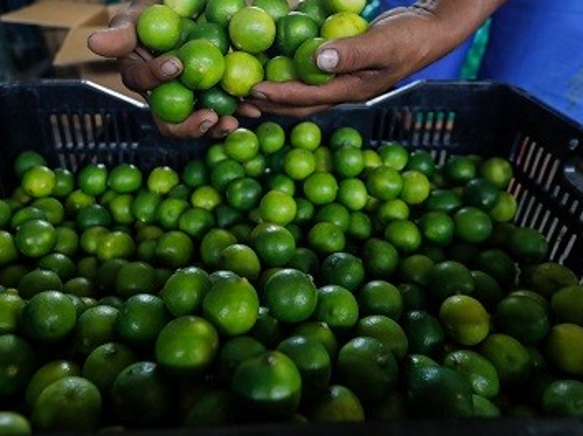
Between pixel <433, 32> and the pile of limes at <241, 38>, how far is it, in inches?

Close to 6.4in.

Which of the two, pixel <25, 132> or the pile of limes at <241, 38>, is further from the camera?

Pixel <25, 132>, by depth.

What is the depth value of pixel <52, 132>, in inches?

The camera is 28.5in from pixel <52, 132>.

How far is pixel <121, 212> from me, looking through this camera, in inches?

Its depth is about 27.5in.

